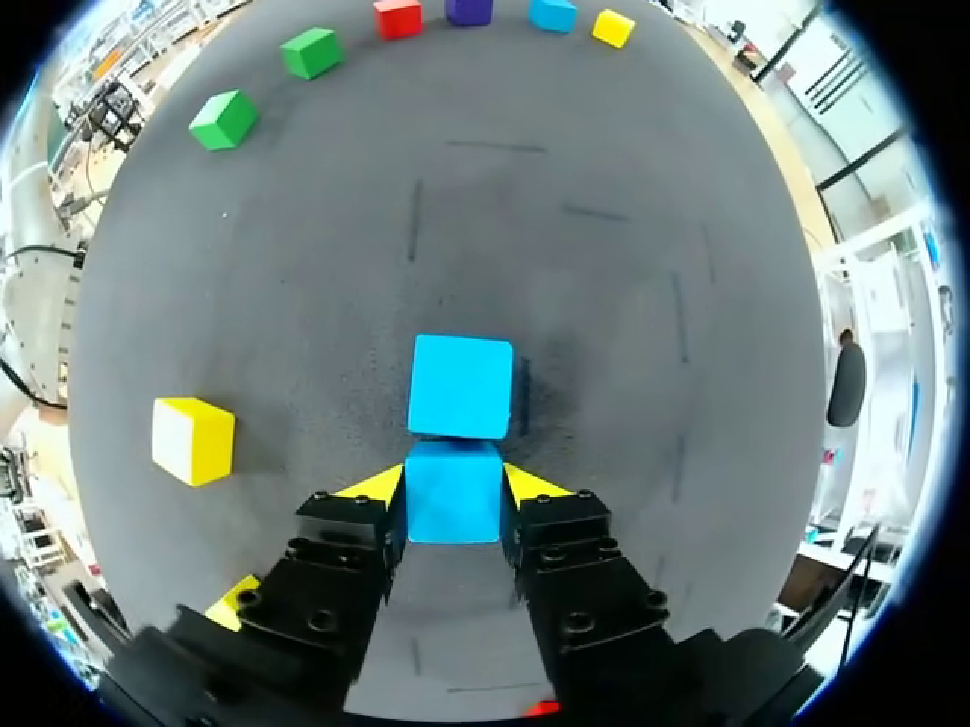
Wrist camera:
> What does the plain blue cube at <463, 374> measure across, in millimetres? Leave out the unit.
30
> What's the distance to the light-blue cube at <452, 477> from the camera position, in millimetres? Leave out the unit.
89
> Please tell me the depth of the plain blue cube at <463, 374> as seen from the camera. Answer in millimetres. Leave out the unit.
93
